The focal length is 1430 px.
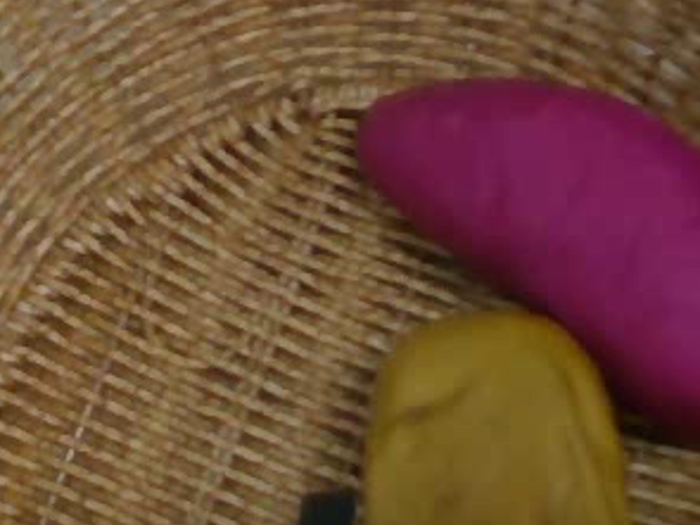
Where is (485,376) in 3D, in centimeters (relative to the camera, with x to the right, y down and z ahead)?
(2.4, 2.0, 25.2)

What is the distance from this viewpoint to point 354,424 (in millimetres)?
313

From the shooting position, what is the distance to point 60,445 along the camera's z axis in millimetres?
327

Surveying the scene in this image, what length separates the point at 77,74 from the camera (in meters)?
0.34

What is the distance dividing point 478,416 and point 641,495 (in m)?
0.06

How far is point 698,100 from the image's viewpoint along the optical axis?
29.9 cm

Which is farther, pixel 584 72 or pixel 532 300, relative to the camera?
pixel 584 72

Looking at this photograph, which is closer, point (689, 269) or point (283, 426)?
point (689, 269)

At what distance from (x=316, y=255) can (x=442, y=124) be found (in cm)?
5.4

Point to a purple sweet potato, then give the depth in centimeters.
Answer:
(601,250), 26.1 centimeters

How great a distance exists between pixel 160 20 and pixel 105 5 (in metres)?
0.01

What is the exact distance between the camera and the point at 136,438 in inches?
12.73

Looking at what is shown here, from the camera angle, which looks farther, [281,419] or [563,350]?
[281,419]

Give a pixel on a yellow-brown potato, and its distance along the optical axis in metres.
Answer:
[494, 509], 0.241 metres

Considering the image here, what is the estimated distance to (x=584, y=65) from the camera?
0.32 meters

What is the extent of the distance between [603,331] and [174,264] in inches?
4.54

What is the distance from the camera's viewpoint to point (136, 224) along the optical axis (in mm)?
340

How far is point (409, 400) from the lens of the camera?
0.26m

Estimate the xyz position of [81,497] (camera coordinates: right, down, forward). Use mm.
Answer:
(-59, 52, 319)
